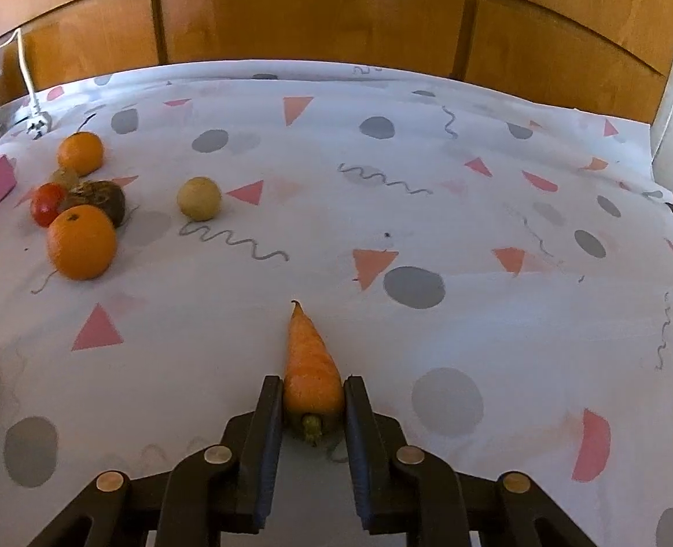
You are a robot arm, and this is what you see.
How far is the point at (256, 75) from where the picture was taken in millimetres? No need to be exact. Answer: 379 mm
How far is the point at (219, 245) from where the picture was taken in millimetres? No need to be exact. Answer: 179 mm
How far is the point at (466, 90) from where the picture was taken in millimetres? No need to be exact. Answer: 377 mm
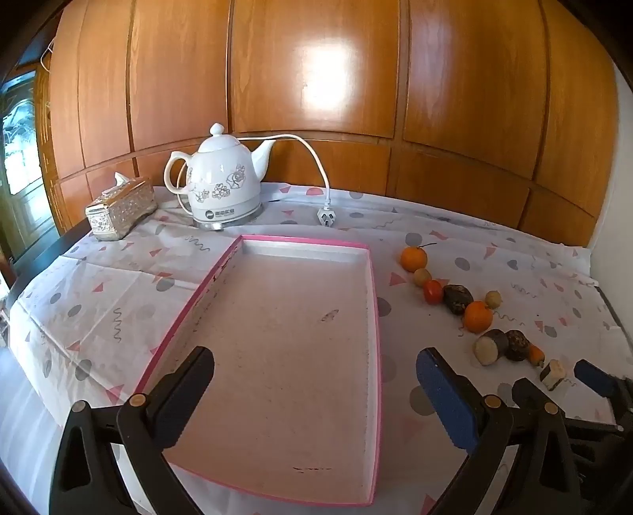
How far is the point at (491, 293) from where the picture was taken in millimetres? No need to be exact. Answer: 279 mm
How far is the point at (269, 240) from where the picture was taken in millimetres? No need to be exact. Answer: 337 mm
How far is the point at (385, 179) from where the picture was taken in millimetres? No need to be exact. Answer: 492 mm
